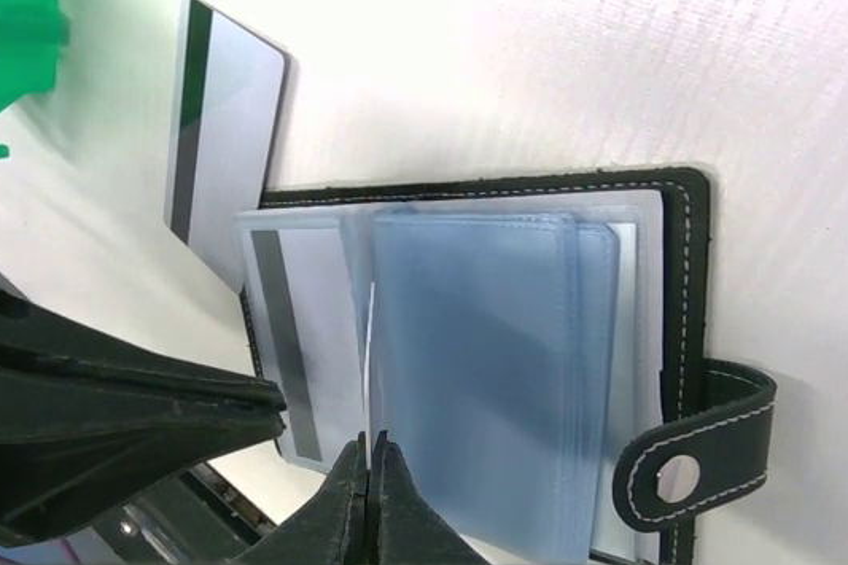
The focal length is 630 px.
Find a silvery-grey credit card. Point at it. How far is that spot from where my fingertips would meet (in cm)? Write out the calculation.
Where the fingertips would meet: at (374, 453), depth ≈ 14.9 cm
Silvery-grey credit card: at (228, 69), depth ≈ 19.9 cm
Forward = object depth − fingertip depth = 19.9 − 14.9 = 5.0 cm
Right of the fingertips ≈ -4.9 cm
Down from the fingertips ≈ -11.6 cm
Distance = √(forward² + right² + down²) = √(5.0² + (-4.9)² + (-11.6)²) = 13.5 cm
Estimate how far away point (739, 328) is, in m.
0.13
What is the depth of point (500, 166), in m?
0.15
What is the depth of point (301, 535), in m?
0.09
